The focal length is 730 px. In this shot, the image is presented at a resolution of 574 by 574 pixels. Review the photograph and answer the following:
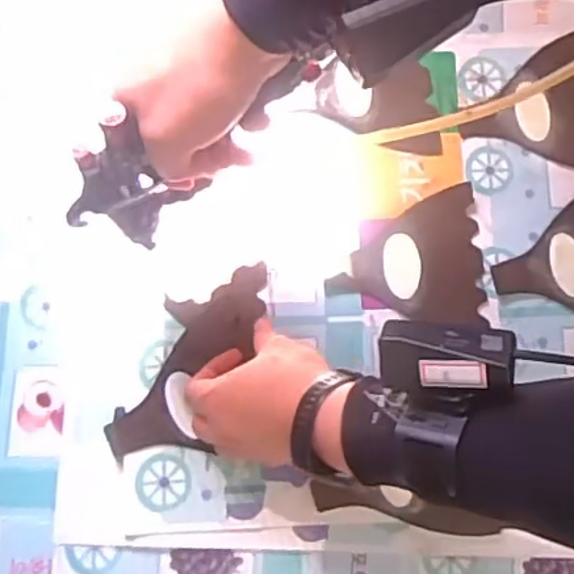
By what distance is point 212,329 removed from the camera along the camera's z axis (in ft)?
1.84

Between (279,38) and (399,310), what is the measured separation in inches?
10.41

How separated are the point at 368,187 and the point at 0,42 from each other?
1.072ft

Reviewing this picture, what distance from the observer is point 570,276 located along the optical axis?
21.98 inches

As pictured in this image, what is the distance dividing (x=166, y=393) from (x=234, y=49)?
0.943ft

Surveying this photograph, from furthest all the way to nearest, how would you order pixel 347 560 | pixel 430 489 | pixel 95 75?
pixel 95 75 > pixel 347 560 > pixel 430 489

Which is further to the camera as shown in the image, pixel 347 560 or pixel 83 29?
pixel 83 29

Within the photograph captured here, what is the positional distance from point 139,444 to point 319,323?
0.16 meters

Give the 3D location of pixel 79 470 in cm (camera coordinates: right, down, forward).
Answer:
(-14.8, 13.3, 55.6)

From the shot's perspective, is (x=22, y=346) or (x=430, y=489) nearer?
(x=430, y=489)

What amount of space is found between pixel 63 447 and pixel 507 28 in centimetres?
49.2

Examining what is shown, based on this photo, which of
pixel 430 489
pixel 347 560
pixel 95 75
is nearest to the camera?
pixel 430 489

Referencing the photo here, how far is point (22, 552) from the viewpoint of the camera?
557 millimetres

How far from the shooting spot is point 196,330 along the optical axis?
1.842ft

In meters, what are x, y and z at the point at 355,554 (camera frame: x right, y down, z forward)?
(0.051, 0.196, 0.544)

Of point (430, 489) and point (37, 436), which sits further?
point (37, 436)

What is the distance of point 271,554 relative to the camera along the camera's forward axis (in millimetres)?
549

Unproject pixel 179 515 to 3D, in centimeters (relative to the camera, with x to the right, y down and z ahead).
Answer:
(-7.6, 16.5, 55.1)

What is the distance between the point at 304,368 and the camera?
464mm

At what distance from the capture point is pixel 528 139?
1.895 ft

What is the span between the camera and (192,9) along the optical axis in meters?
0.63

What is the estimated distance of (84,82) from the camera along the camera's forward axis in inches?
24.32

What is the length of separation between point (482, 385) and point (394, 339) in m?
0.05
